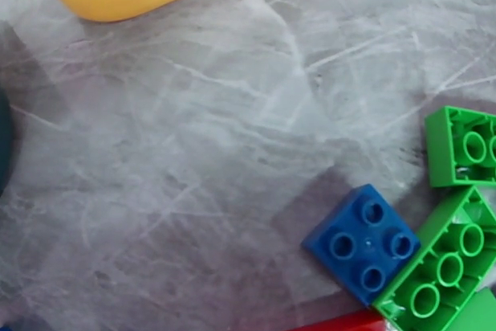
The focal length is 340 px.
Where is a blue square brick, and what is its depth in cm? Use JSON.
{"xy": [363, 242], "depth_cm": 11.6}
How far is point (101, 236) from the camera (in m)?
0.127
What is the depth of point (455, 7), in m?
0.146
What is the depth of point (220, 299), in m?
0.130
